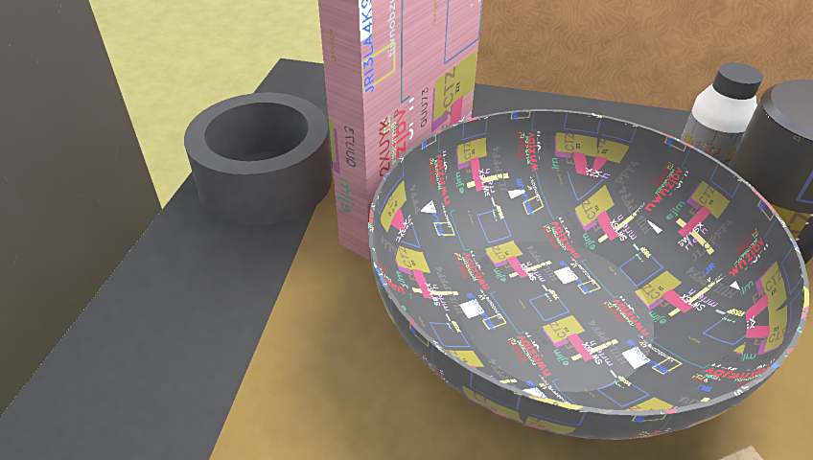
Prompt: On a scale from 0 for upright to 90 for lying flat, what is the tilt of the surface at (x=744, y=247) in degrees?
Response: ~21°

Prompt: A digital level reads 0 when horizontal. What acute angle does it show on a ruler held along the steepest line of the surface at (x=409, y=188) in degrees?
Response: ~71°

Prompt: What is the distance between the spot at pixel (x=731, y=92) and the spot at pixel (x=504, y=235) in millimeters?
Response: ~192 millimeters

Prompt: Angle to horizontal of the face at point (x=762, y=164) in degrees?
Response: ~90°

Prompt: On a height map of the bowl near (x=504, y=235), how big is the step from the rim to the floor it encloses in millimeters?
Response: ~73 millimeters

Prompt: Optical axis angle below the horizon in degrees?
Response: ~44°

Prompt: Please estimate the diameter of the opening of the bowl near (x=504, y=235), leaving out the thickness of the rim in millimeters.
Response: ~229 millimeters

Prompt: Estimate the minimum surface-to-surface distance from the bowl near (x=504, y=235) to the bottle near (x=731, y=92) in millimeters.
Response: ~70 millimeters

